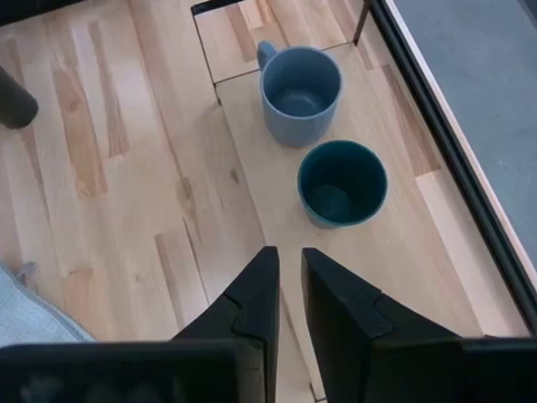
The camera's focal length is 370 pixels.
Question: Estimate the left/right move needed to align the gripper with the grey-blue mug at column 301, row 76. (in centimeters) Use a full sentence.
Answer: The TCP must translate sideways to align with the grey-blue mug at column 301, row 76, by 3.4 centimetres right.

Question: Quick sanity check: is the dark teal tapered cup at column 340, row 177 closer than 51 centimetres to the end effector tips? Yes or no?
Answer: yes

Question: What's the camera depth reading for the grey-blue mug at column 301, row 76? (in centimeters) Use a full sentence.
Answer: From the viewpoint of this photo, the grey-blue mug at column 301, row 76 is 43.6 centimetres away.

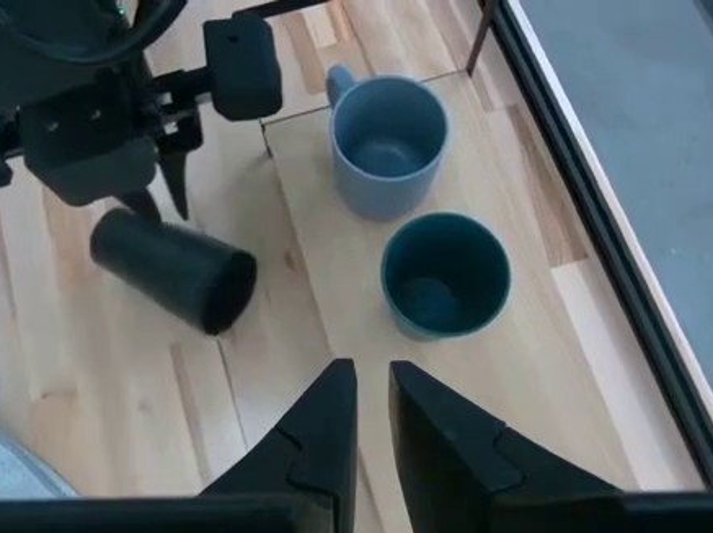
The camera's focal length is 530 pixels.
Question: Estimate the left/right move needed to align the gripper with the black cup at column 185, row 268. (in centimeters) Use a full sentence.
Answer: The TCP must translate sideways to align with the black cup at column 185, row 268, by 12.3 centimetres left.

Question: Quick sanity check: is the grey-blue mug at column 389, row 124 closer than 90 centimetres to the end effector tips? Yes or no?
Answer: yes

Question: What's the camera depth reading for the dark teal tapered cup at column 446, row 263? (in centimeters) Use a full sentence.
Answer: From the viewpoint of this photo, the dark teal tapered cup at column 446, row 263 is 41.3 centimetres away.

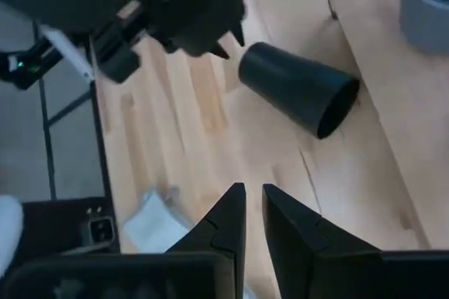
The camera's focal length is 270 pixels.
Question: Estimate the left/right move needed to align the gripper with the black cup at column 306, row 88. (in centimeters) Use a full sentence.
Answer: The TCP must translate sideways to align with the black cup at column 306, row 88, by 6.6 centimetres right.

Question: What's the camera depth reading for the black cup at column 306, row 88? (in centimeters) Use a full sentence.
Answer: From the viewpoint of this photo, the black cup at column 306, row 88 is 28.8 centimetres away.

